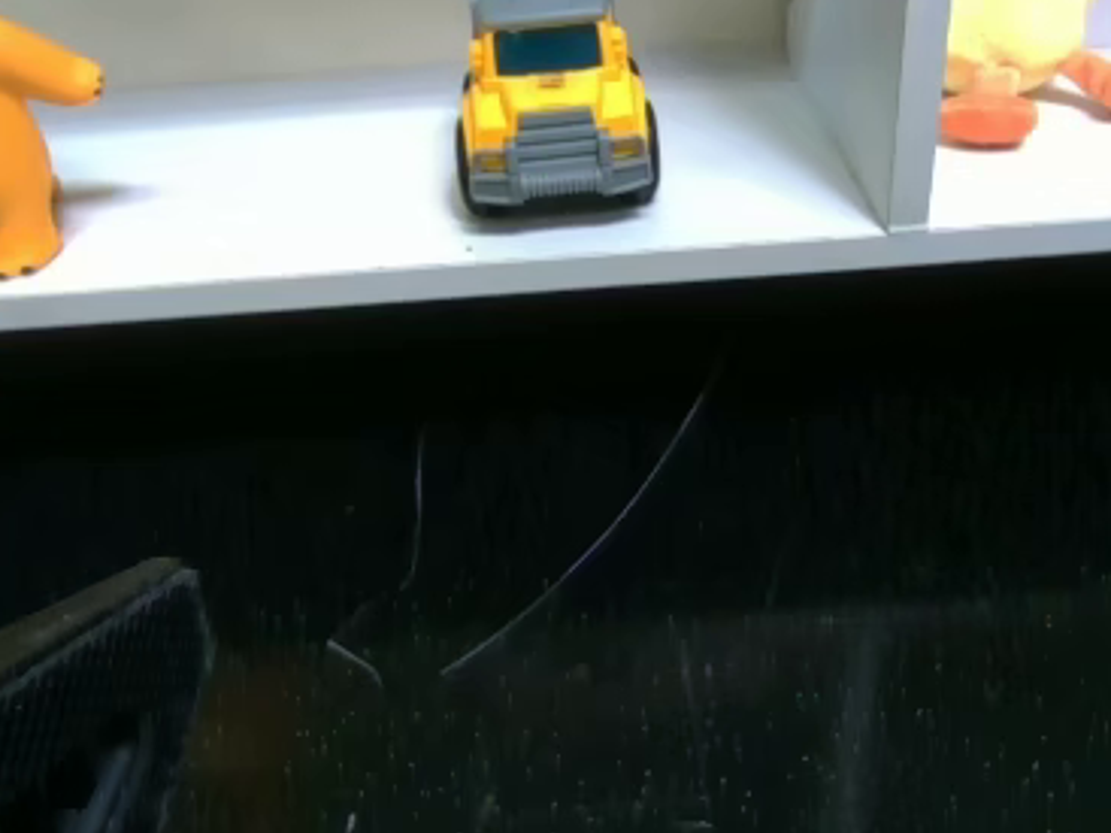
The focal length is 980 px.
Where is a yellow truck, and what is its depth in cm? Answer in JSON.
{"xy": [561, 122], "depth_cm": 29.9}
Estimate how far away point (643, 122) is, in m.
0.304
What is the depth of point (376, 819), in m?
0.248
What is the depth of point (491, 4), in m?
0.327
